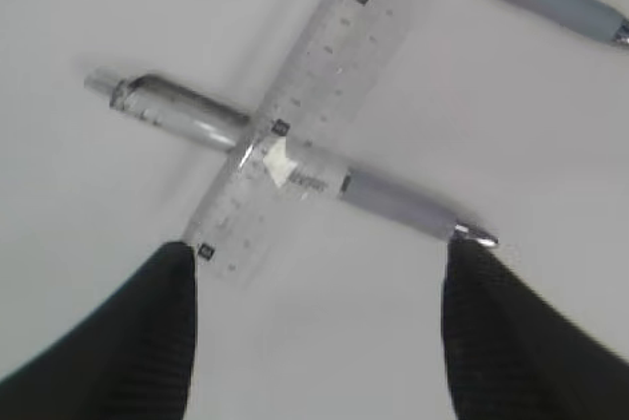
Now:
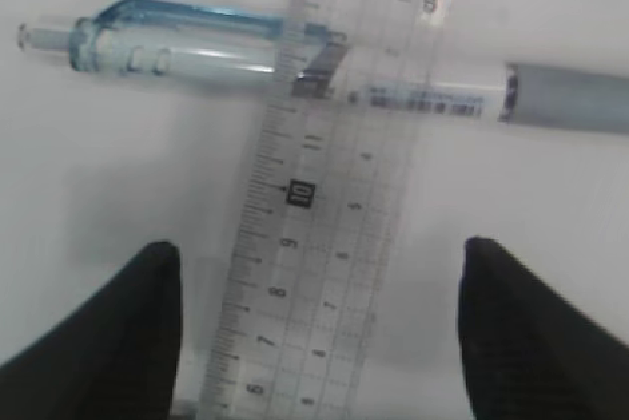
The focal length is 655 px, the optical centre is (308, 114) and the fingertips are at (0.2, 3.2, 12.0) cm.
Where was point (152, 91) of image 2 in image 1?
out of view
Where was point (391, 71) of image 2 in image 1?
out of view
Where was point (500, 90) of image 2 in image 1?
out of view
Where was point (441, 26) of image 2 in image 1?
out of view
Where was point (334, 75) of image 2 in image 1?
out of view
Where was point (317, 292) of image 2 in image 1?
[351, 57]
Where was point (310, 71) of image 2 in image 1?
out of view
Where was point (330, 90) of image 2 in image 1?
out of view
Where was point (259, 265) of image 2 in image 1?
[323, 30]
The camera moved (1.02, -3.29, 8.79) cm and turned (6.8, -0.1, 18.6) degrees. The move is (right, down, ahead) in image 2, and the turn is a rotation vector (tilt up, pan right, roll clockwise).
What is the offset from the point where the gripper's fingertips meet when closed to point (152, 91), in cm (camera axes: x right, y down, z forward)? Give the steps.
Same point in image 1: out of view, so can't triangulate
Estimated depth ~ 13.3 cm
Right of the camera = (x - centre x) * depth / focal length = (152 - 308) * 13.3 / 655 = -3.2 cm
Down from the camera = (y - centre y) * depth / focal length = (91 - 114) * 13.3 / 655 = -0.5 cm
From the fingertips = (right, down, depth) - fingertips = (-3.2, -0.5, 13.3) - (0.2, 3.2, 12.0) = (-3.4, -3.7, 1.3) cm
Between the fingers? no
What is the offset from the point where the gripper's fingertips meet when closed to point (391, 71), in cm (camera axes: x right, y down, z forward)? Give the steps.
Same point in image 1: out of view, so can't triangulate
Estimated depth ~ 12.2 cm
Right of the camera = (x - centre x) * depth / focal length = (391 - 308) * 12.2 / 655 = 1.5 cm
Down from the camera = (y - centre y) * depth / focal length = (71 - 114) * 12.2 / 655 = -0.8 cm
From the fingertips = (right, down, depth) - fingertips = (1.5, -0.8, 12.2) - (0.2, 3.2, 12.0) = (1.3, -4.0, 0.2) cm
Between the fingers? no
